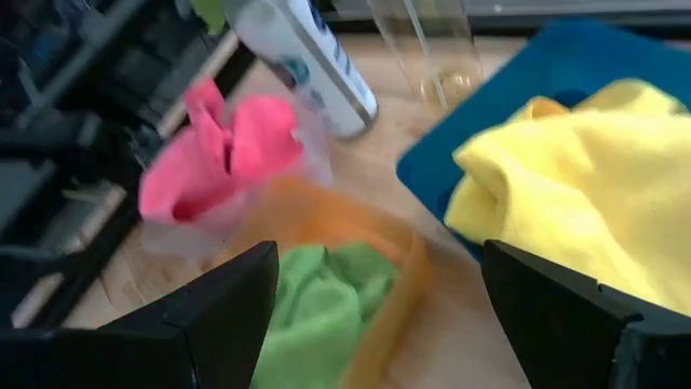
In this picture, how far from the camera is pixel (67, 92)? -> 79.2 centimeters
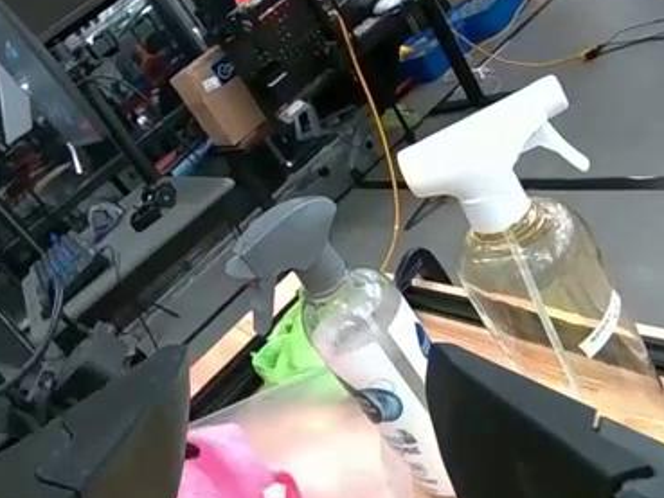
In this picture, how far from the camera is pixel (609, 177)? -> 244.3 centimeters
